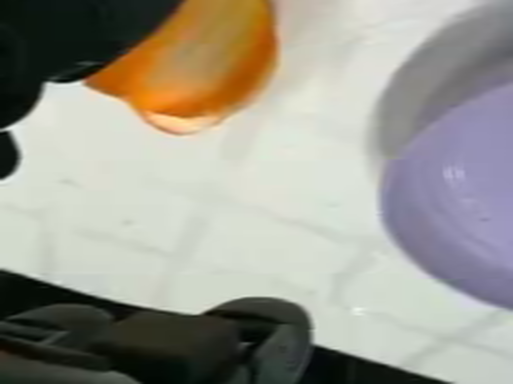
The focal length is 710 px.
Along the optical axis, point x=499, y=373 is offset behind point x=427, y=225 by 184 mm.
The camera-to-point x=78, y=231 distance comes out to 412 mm.
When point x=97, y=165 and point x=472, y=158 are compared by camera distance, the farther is point x=97, y=165.
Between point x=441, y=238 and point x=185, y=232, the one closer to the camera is point x=441, y=238.
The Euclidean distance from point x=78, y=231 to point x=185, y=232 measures 70 mm.
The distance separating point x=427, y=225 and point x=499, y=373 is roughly 232 mm.
